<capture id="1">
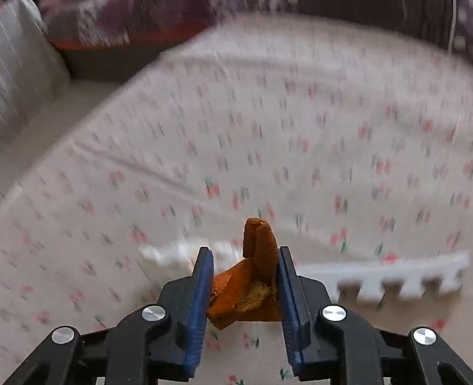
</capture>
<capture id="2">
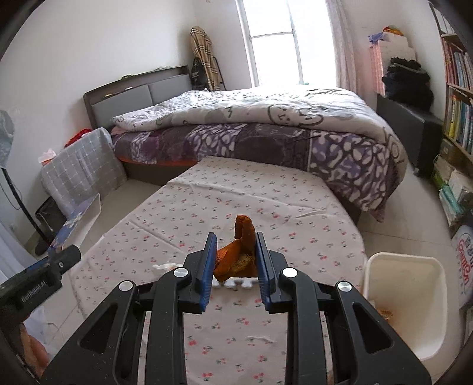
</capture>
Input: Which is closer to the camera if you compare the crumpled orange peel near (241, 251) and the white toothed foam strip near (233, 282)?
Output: the crumpled orange peel
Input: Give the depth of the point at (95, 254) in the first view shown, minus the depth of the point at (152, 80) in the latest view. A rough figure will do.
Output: -1466 millimetres
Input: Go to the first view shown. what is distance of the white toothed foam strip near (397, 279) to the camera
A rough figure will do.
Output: 168 millimetres
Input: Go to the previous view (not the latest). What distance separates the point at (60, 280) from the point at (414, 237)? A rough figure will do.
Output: 301 millimetres
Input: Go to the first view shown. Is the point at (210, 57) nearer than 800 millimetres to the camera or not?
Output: yes
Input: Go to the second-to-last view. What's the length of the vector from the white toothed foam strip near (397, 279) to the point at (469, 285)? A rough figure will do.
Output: 63 millimetres
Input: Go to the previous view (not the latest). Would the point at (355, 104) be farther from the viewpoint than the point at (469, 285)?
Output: yes
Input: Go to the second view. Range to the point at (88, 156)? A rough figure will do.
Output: 1019 millimetres
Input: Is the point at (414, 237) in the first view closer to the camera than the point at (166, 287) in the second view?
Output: no
